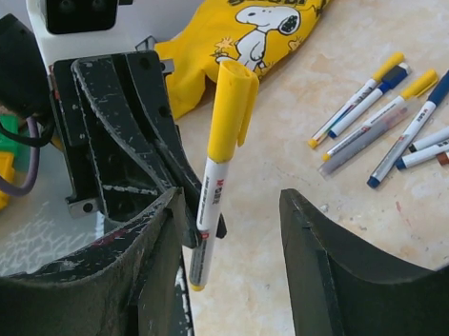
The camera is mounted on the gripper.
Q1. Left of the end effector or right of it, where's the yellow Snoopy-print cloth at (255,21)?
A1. To line up with the yellow Snoopy-print cloth at (255,21), the gripper must shift right.

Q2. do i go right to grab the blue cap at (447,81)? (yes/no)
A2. Yes

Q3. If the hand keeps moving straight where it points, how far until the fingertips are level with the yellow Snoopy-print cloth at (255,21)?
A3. Depth-wise, along the approach, the yellow Snoopy-print cloth at (255,21) lies in front of the fingers by 36.6 cm.

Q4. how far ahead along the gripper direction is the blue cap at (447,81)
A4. Measured along the approach axis, the fingertips are short of the blue cap at (447,81) by 19.2 cm.

